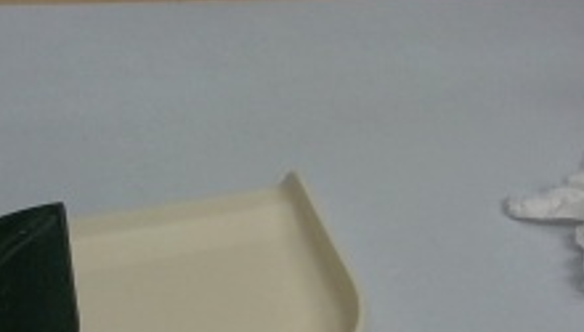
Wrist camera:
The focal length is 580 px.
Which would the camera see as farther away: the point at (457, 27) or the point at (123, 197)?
point at (457, 27)
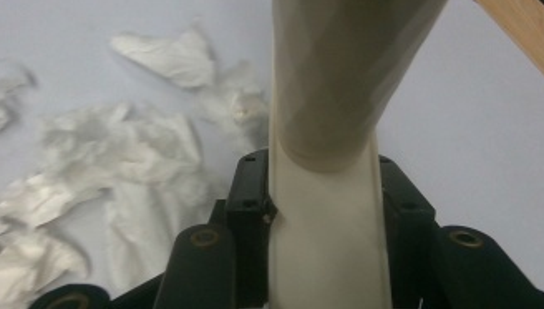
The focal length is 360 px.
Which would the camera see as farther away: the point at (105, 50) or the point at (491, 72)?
point at (491, 72)
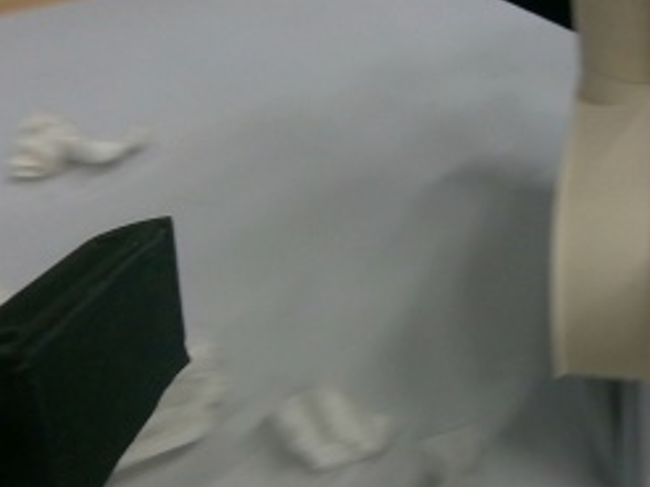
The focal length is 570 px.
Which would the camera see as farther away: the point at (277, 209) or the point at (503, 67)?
point at (503, 67)
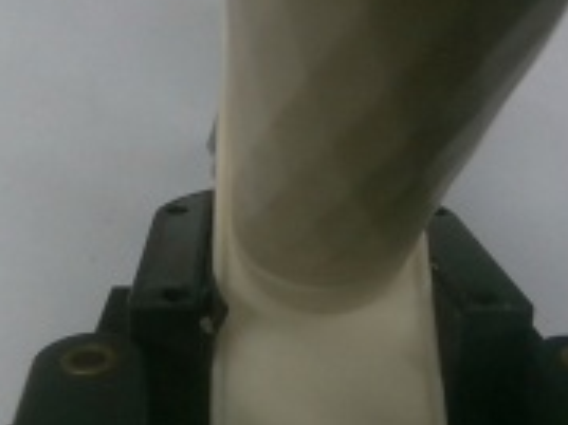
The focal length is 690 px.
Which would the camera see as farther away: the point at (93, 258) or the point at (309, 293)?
point at (93, 258)
